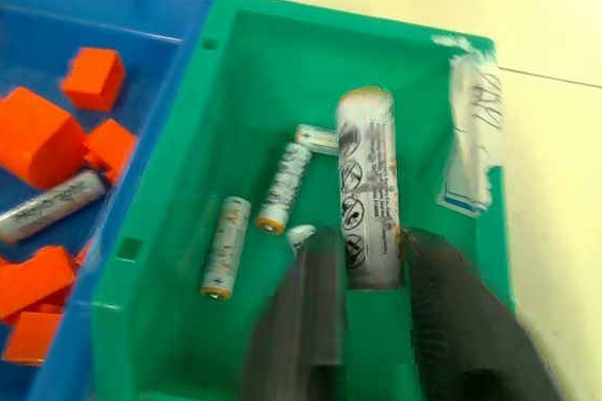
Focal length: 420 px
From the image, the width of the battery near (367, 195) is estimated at 1.5 centimetres.
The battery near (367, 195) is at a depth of 10.5 centimetres.
